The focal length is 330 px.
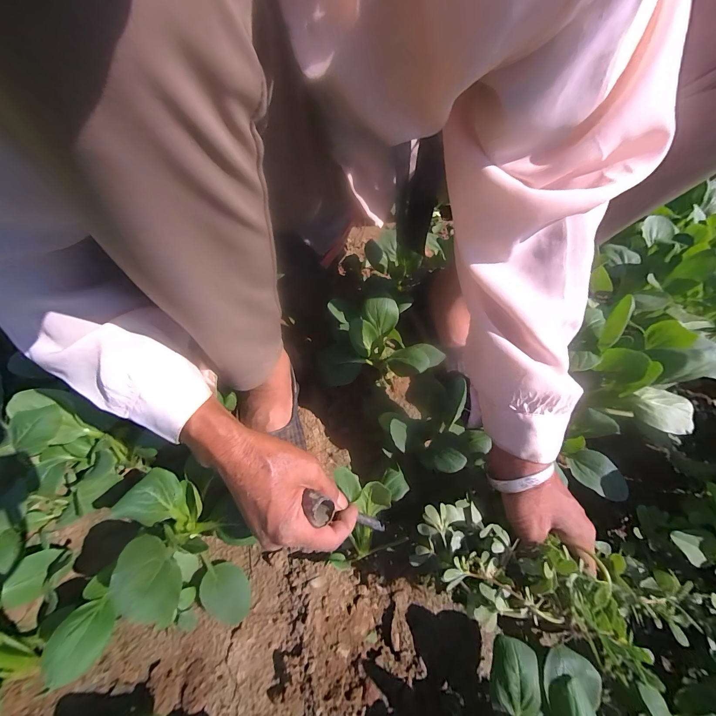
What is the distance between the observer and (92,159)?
11.9cm

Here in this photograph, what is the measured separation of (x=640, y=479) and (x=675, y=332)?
7.36 inches

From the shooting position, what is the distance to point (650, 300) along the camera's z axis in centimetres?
43.3

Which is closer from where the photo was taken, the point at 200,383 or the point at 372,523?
the point at 200,383

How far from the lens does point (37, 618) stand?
0.315 m

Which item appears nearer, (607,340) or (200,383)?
(200,383)

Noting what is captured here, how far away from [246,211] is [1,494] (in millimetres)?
384

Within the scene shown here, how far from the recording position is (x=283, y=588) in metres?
0.331

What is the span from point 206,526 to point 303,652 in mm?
145

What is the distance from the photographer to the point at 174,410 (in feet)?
0.835

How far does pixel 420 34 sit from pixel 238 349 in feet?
0.748

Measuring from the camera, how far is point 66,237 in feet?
0.690

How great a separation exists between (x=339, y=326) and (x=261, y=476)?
265 mm

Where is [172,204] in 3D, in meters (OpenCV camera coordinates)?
(-0.084, -0.069, 0.147)

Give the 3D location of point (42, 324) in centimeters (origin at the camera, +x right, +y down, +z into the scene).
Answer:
(-23.1, -2.5, 23.9)

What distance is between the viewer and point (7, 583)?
0.944 feet

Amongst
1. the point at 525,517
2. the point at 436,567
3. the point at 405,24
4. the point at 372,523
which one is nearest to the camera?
the point at 405,24

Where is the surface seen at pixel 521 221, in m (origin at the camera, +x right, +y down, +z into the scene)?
(0.100, -0.084, 0.199)

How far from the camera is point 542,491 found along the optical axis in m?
0.278

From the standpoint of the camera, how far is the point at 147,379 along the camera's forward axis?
256mm

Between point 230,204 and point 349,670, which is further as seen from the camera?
point 349,670

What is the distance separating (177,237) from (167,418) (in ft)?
0.495

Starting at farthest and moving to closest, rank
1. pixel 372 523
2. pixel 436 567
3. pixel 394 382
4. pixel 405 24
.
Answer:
pixel 394 382 > pixel 436 567 > pixel 372 523 > pixel 405 24
